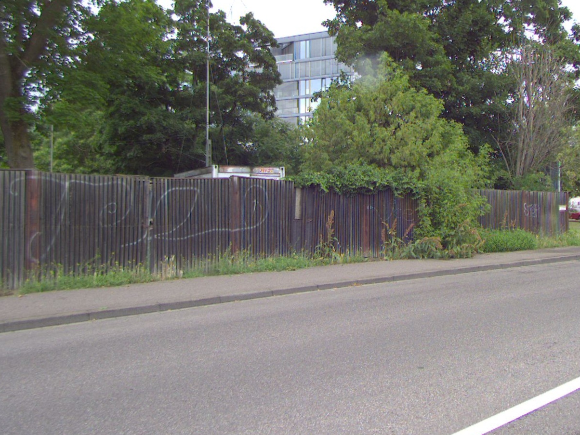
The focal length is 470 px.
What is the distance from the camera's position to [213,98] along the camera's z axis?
29360 millimetres

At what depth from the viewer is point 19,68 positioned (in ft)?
53.7

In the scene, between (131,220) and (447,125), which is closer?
(131,220)

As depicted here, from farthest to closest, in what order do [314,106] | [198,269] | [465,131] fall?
[465,131], [314,106], [198,269]

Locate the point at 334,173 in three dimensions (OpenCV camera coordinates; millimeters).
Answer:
(1184, -1097, 12347)

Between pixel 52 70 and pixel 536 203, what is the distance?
17.7 metres

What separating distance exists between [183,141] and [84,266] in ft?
64.8

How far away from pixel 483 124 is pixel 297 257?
15667 millimetres

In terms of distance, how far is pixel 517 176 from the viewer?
18.4 meters

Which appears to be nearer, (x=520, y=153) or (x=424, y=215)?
(x=424, y=215)

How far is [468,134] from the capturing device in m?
19.9

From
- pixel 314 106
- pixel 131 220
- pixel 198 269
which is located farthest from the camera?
pixel 314 106

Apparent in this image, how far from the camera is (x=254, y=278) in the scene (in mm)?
9142

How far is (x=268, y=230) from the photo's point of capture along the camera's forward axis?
11.4 m

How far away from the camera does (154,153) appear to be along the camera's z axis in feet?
105

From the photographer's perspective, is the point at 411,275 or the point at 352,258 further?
the point at 352,258

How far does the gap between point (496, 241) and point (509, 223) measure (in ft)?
5.47

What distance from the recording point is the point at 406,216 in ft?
46.3

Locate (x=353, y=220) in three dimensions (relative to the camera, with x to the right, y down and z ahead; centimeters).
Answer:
(176, 8, 1288)

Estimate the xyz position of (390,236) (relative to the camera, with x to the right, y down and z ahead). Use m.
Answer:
(2.90, 0.51, 13.48)

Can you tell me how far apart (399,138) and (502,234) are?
4.63 metres

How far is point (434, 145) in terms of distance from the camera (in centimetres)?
1721

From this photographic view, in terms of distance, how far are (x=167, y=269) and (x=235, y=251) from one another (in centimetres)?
159
